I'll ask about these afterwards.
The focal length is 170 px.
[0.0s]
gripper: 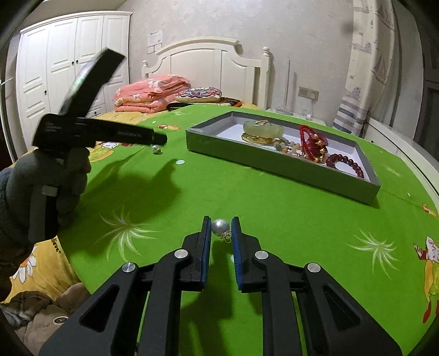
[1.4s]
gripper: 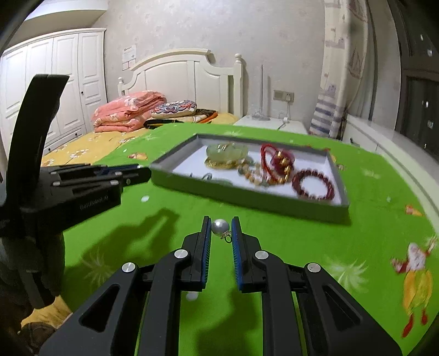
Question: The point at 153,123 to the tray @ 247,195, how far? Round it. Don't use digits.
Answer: Forty-eight inches

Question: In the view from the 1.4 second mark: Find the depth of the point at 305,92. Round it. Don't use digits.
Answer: Forty-four inches

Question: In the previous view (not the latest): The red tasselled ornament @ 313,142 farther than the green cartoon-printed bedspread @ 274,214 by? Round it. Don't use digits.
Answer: Three inches

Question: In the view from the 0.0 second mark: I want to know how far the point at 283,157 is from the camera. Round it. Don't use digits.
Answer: Eight inches

